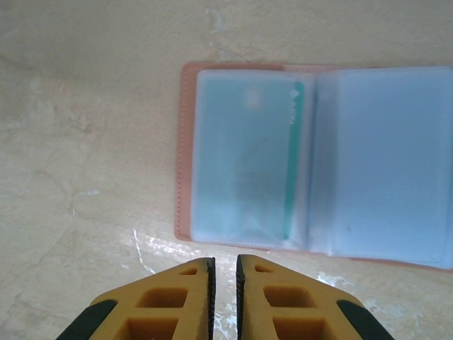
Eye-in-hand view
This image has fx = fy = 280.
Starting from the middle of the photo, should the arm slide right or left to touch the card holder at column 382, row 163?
right

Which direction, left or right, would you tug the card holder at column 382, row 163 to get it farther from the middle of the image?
right

